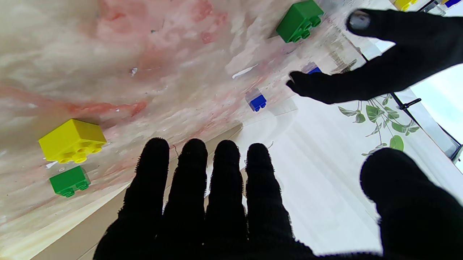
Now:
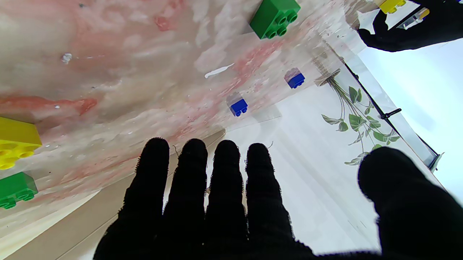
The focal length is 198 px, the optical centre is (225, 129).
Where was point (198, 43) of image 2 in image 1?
[231, 50]
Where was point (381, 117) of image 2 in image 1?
[400, 107]
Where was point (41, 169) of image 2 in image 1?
[93, 163]
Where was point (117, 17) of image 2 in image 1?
[174, 37]
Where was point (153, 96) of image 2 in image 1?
[189, 97]
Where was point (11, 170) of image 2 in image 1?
[75, 164]
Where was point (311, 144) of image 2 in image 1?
[327, 137]
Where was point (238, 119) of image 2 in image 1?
[255, 113]
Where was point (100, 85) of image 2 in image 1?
[151, 91]
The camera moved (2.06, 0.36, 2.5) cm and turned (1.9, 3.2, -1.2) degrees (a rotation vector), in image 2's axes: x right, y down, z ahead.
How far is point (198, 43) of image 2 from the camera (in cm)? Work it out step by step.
In image 1: (231, 50)
Lens distortion: small
Corrected for the turn = (231, 50) rotated by (-1.9, -3.2, 1.2) degrees = (221, 58)
Parallax in x = 221 − 198 = 23 px
Pixels from centre = 221 − 225 = -4 px
Depth = (focal length × move right − pixels from centre × move ahead) ÷ parallax = (198 × 2.06 − (-4) × 2.5) ÷ 23 = (407.88 − (-10)) ÷ 23 = 417.88 ÷ 23 = 18.2 cm
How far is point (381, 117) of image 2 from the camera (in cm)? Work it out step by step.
In image 1: (400, 107)
Lens distortion: small
Corrected for the turn = (400, 107) rotated by (-1.9, -3.2, 1.2) degrees = (381, 118)
Parallax in y = 118 − 117 = 1 px, too small to triangulate
Depth by eye ≈ 94.3 cm
